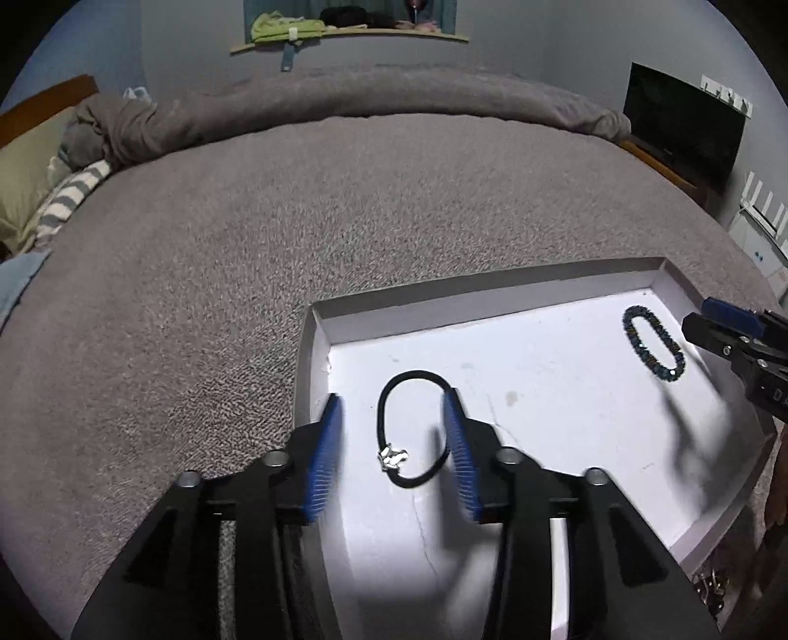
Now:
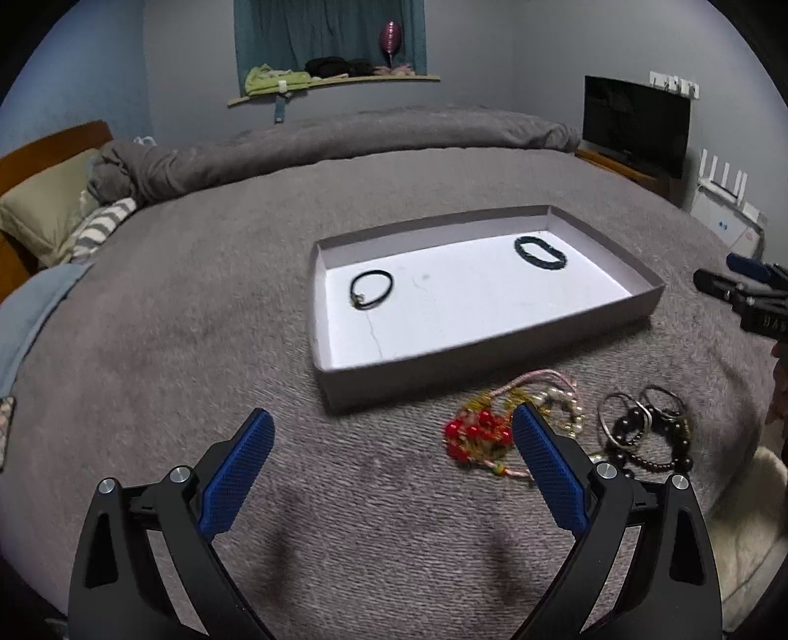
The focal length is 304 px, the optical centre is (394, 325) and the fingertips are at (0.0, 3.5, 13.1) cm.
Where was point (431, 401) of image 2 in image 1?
out of view
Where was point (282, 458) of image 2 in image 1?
out of view
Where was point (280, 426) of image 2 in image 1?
out of view
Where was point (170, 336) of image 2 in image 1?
[103, 438]
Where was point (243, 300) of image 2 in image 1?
[190, 393]
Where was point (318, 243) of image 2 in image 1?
[315, 307]
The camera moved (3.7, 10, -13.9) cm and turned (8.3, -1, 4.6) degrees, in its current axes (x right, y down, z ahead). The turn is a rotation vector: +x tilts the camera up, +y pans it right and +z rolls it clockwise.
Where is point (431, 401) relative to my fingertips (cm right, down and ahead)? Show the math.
Match in image 1: out of view, so can't triangulate
Depth by eye ≈ 17.3 cm
Right of the camera ≈ 2.2 cm
Down from the camera ≈ 4.5 cm
From the fingertips = (right, down, depth) − fingertips = (2.2, 4.5, 17.3) − (0.0, 3.5, 13.1) = (2.2, 1.0, 4.2) cm
Would the fingertips close on that exact spot? no
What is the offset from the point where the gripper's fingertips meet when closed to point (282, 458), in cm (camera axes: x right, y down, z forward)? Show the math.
Match in image 1: out of view, so can't triangulate
Depth by eye ≈ 14.9 cm
Right of the camera ≈ -6.2 cm
Down from the camera ≈ 7.4 cm
From the fingertips = (right, down, depth) − fingertips = (-6.2, 7.4, 14.9) − (0.0, 3.5, 13.1) = (-6.2, 3.9, 1.8) cm
Would the fingertips close on that exact spot? no
